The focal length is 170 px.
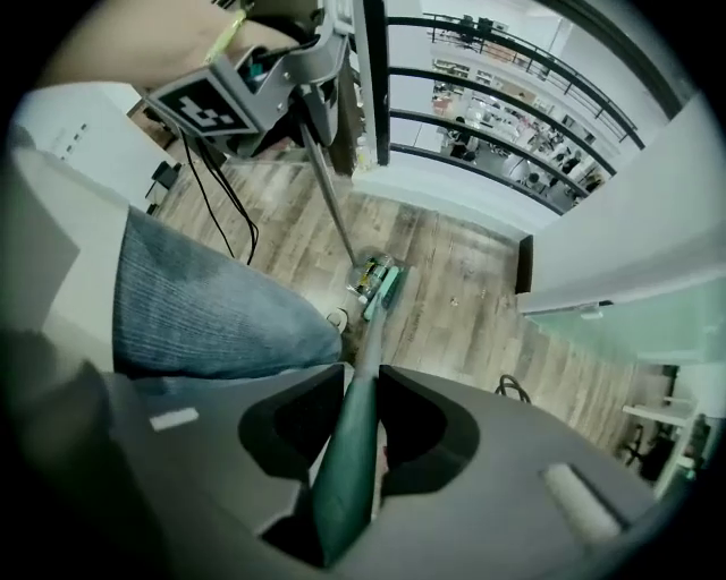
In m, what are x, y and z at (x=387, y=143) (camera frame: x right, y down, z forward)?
(0.124, -0.718, 0.716)

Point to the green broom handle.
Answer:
(349, 453)

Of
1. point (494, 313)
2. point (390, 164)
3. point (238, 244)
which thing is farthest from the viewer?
point (238, 244)

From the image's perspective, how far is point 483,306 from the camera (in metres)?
0.76

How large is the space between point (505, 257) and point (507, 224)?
0.600 ft

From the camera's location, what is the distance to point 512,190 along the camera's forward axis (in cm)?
76.4

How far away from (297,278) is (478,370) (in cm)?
104.8

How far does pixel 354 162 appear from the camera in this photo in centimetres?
87.2

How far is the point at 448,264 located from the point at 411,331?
0.39 metres

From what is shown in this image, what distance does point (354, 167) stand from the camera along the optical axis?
0.90 metres

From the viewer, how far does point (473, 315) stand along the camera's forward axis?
760 mm

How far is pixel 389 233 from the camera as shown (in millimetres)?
892

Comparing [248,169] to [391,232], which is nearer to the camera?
[391,232]

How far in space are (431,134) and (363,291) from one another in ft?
9.96

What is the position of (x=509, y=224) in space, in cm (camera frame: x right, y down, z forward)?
(79.6, -32.8, 73.3)

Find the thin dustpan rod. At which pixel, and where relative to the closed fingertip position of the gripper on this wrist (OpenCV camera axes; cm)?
(331, 204), offset (-5.4, -21.3, 21.1)

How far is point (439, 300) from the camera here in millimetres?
794

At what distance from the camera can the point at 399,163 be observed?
866mm

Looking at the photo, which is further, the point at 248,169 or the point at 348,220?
the point at 248,169
